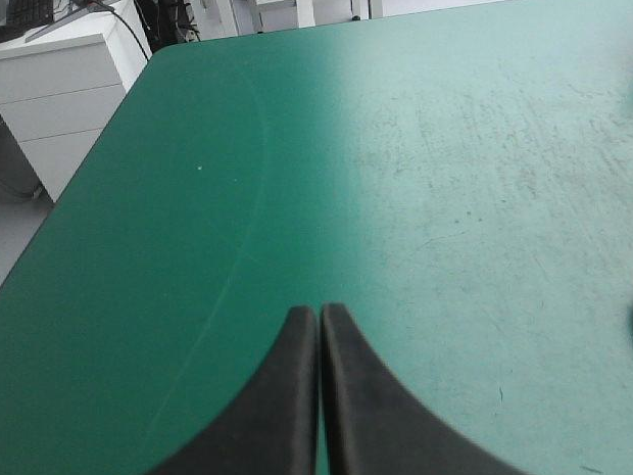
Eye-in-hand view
### How far away does the surface at (x=564, y=137) sit from the point where this was shot, in cm?
It's about 44.3 centimeters away.

### What distance separates the surface at (x=41, y=104) from the camera, in cm?
I'd say 144.8 centimeters.

### How far off is the surface at (x=223, y=343) from whoever took this picture, in cm?
Roughly 33.3 centimeters from the viewpoint.

### Distance of the surface at (x=53, y=155) from the lens, in cm?
155.7 centimeters from the camera.

### Is the gap between the camera and the surface at (x=547, y=289) smaller than 20 centimeters?
No.

### Can you tell me which is farther away, the surface at (x=178, y=263) or the surface at (x=160, y=341)?
I think the surface at (x=178, y=263).

